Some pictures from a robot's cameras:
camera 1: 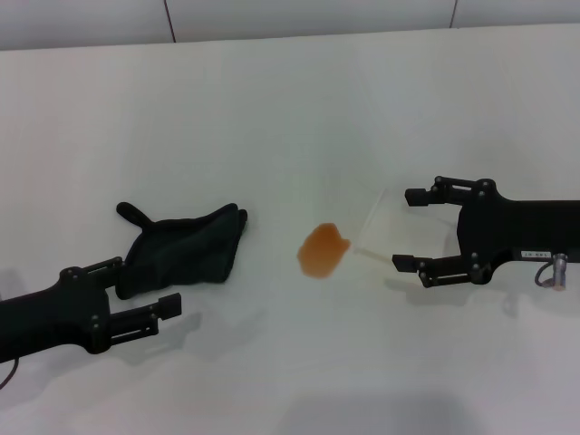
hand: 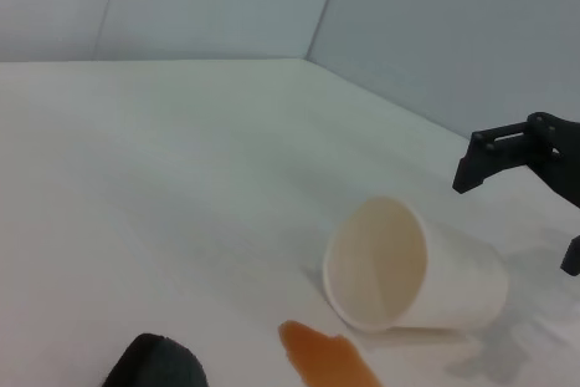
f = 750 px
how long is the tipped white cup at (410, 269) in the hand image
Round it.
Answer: 4 inches
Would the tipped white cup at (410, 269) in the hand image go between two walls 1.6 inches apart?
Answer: No
